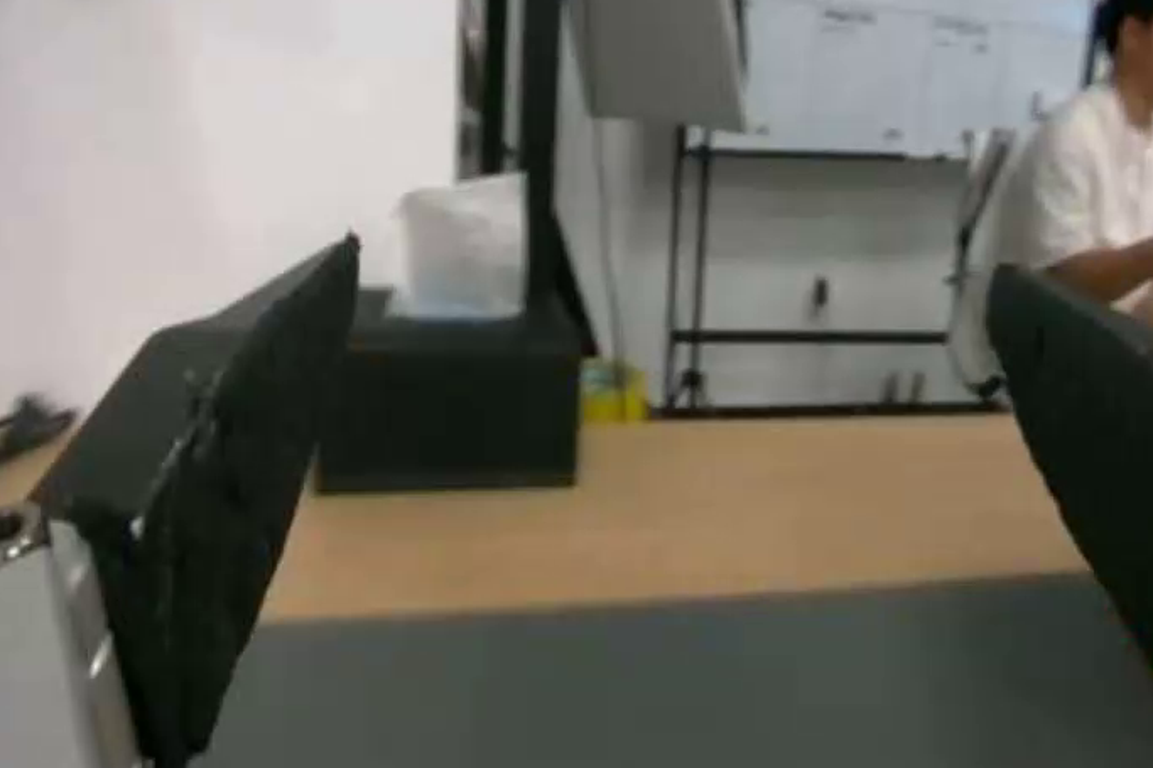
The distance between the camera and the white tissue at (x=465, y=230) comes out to sixty-two centimetres.
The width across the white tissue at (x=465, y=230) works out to nine centimetres.
